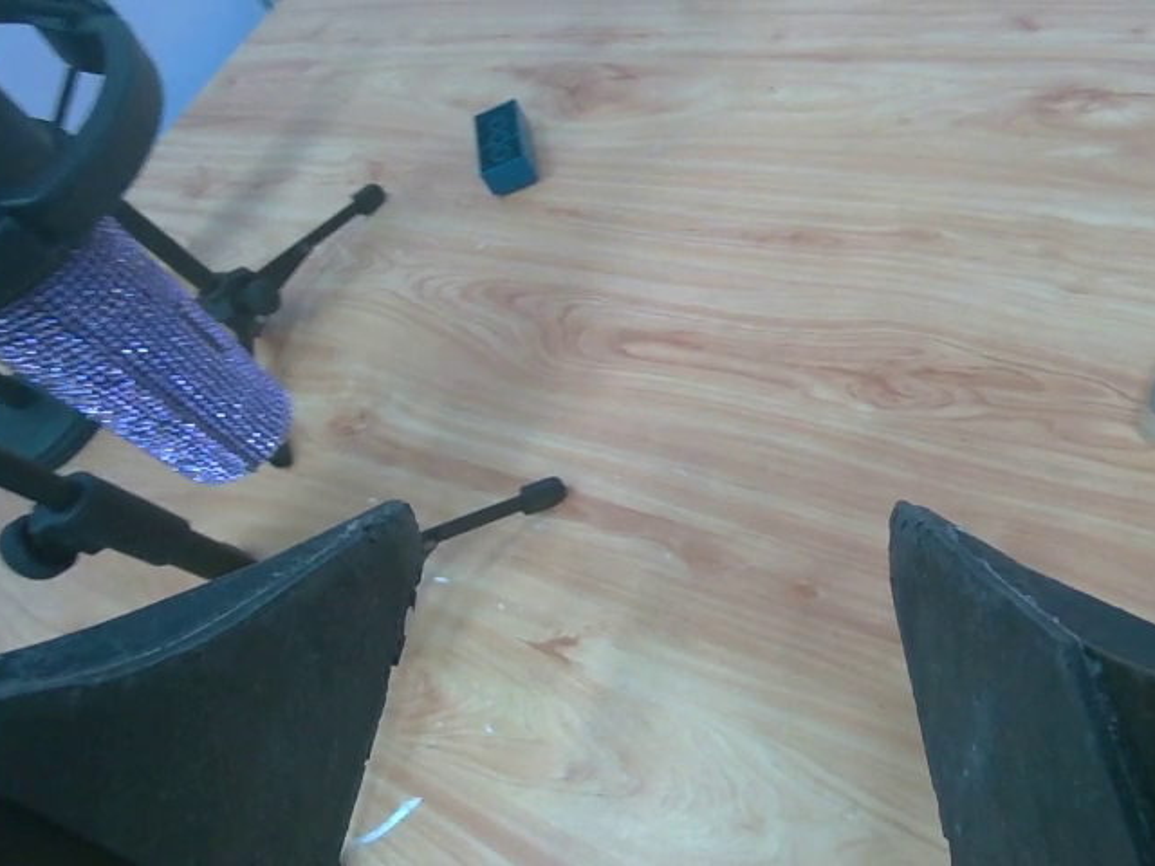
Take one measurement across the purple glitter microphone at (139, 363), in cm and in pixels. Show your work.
Physical size ≈ 3.4 cm
Edge pixels: (89, 417), (195, 305)
Size in the image = sqrt((195 - 89)^2 + (417 - 305)^2) = 154 px
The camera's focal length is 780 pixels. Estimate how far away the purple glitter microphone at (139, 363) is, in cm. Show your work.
Distance from the camera = focal length * physical size / size in the image = 780 * 3.4 / 154 = 17.2 cm
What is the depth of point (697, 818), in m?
0.29
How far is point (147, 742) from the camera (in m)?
0.07
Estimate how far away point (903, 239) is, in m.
0.39
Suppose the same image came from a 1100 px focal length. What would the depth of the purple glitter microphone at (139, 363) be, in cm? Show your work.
Distance from the camera = focal length * physical size / size in the image = 1100 * 3.4 / 154 = 24.3 cm
